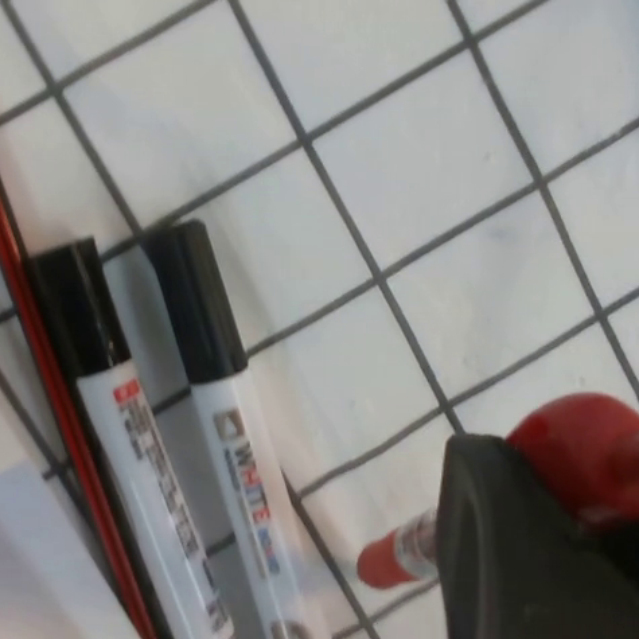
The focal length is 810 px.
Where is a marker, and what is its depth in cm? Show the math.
Position in the image: (180, 256)
Edge pixels: (209, 449), (267, 431)
Span in pixels = sqrt((267 - 209)**2 + (449 - 431)**2) = 61 px
Physical span ~ 1.5 cm
Distance = focal length * physical span / span in pixels = 810 * 1.5 / 61 = 19.9 cm
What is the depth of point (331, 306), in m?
0.208
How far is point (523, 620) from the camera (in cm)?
7.0
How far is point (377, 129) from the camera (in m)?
0.204
